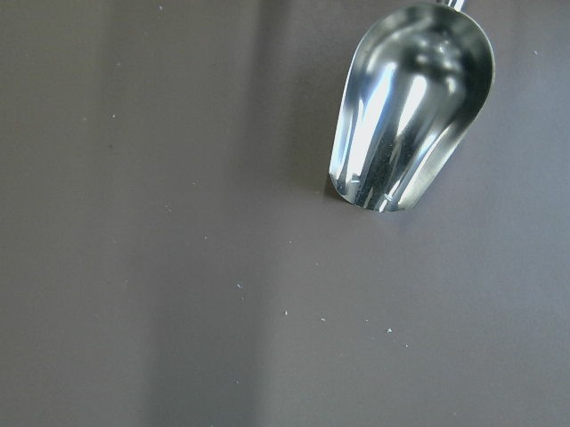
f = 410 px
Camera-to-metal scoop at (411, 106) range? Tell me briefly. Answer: Estimated at 30.1 cm.
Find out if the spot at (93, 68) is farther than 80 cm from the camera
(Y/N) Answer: N
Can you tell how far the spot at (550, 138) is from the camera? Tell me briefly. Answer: Approximately 31.7 cm.
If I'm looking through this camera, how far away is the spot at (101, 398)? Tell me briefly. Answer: About 32.4 cm.
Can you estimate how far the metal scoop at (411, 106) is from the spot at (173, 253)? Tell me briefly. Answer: Best guess: 21.3 cm.
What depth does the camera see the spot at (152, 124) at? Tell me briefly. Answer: 32.7 cm or so.
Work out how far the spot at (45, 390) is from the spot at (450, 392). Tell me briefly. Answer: About 31.7 cm, straight-line.
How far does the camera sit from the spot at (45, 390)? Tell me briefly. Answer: 32.6 cm.
